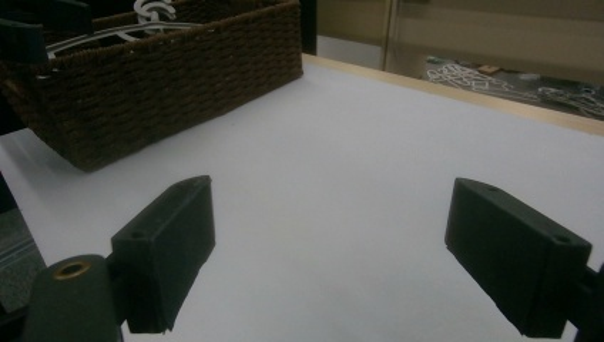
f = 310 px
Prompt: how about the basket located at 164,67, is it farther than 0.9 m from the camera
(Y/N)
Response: N

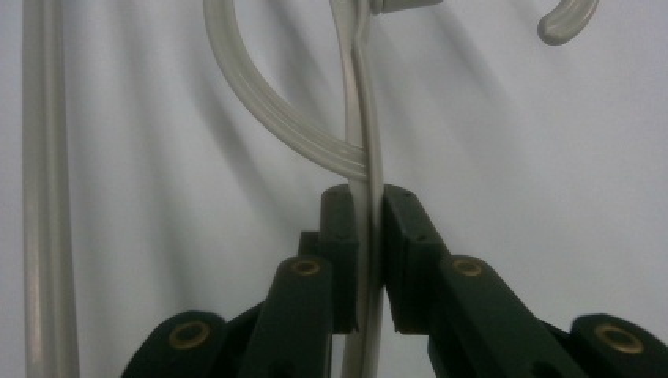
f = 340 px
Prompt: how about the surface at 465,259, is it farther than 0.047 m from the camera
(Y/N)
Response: Y

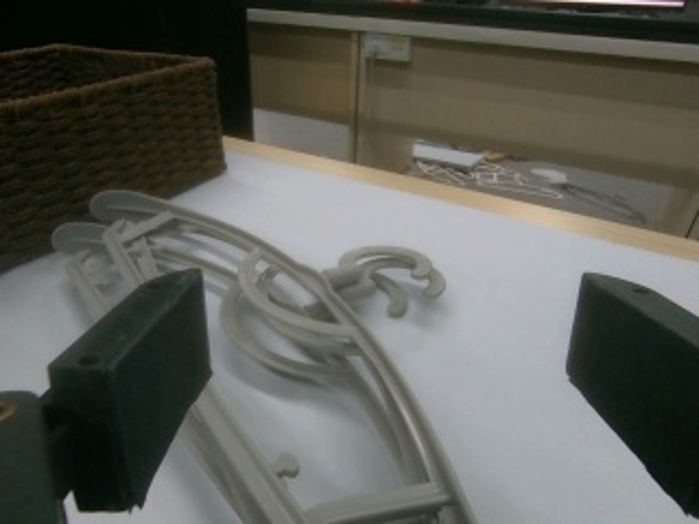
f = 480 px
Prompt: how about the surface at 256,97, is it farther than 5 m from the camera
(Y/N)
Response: N

